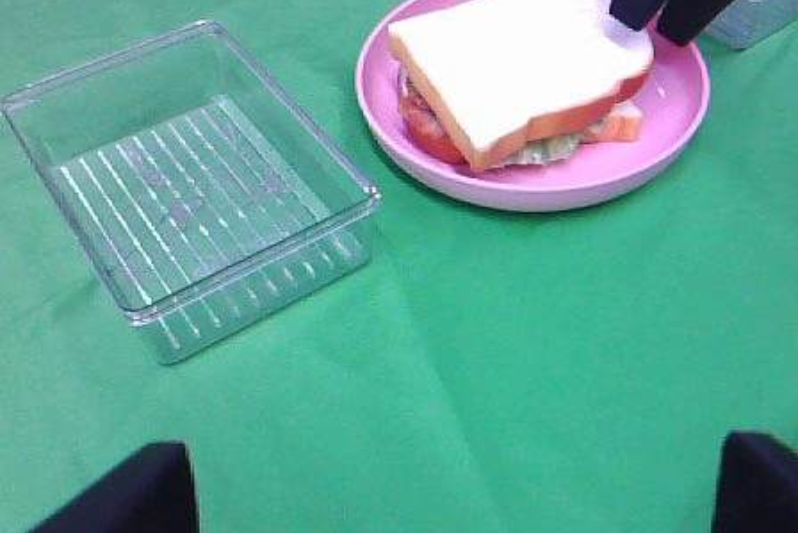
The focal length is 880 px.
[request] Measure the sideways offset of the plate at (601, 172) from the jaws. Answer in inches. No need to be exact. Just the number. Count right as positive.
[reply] 4
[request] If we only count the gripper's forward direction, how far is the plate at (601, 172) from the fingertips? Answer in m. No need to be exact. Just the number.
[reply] 0.39
